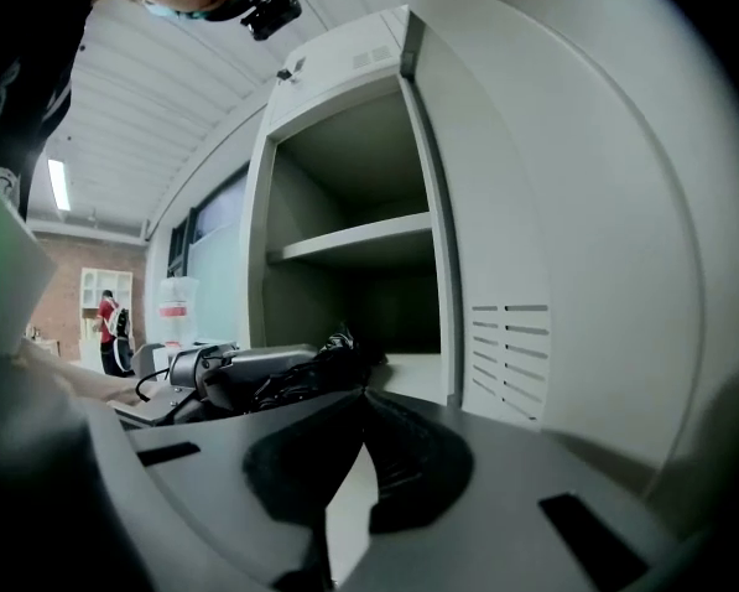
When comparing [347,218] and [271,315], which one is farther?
[347,218]

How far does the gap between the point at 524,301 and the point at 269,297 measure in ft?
0.942

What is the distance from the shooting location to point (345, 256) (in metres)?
0.300

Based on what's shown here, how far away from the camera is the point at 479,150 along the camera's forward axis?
0.285ft

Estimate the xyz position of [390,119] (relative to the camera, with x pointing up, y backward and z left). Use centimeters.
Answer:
(28.6, -23.4, -3.4)

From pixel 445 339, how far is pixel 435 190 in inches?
5.13

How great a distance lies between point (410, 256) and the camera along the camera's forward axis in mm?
326

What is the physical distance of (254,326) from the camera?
0.232 meters

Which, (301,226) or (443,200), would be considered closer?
(443,200)

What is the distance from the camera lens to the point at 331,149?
0.293 metres

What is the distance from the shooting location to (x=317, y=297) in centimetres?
37.5

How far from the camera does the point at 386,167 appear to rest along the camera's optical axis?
0.363 m

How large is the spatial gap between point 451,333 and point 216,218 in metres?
2.517

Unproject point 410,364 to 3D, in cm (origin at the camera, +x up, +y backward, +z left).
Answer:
(-13.2, -34.3, -7.8)

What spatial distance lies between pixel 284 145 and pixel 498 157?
1.159 feet

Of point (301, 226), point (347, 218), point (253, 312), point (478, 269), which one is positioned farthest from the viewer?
point (347, 218)

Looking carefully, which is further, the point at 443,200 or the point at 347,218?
the point at 347,218

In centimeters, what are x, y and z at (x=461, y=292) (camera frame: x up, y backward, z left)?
(0.2, -14.5, -7.6)

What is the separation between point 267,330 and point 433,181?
276mm

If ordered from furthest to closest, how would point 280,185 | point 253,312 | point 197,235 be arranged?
point 197,235, point 280,185, point 253,312

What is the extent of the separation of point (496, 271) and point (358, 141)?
337 millimetres

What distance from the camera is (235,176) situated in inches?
61.77

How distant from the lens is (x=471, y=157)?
0.099 meters
